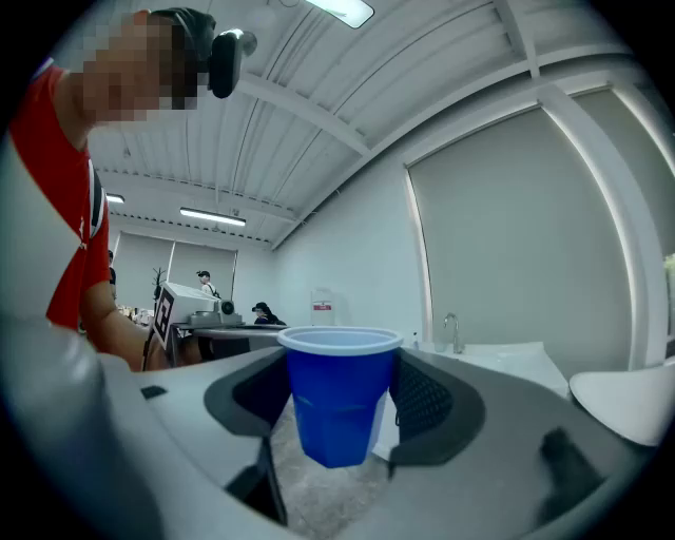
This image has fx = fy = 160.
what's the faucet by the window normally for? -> dispensing water
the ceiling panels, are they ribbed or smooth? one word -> Ribbed
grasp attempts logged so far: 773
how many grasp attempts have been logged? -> 773 grasp attempts
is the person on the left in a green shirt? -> No, the shirt is mostly red.
Judging by depth only, is the cup at (341,397) nearer to the viewer than pixel (334,182)? Return a boolean. -> true
